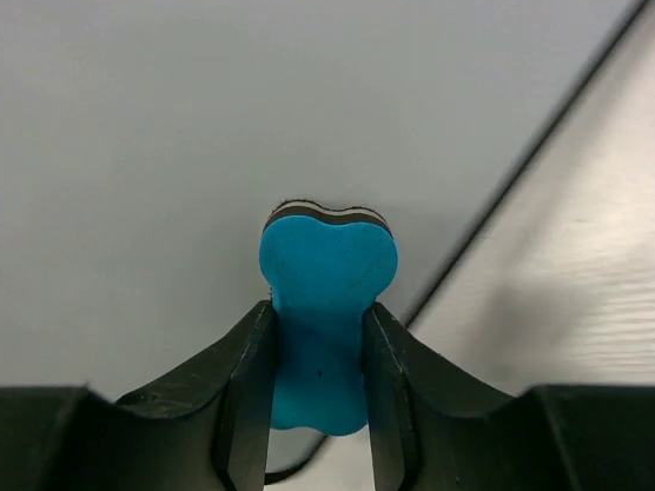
- Estimate the real-world distance between the eraser at x=324, y=309 and the spot at x=648, y=46. Use meters. Digits only.
= 0.135
- Estimate how far from the lens the spot at x=648, y=46 is. Use meters. Digits only.
= 0.151
- Is the spot at x=333, y=352 more than 0.08 m from where the picture was taken? True or false?
= true
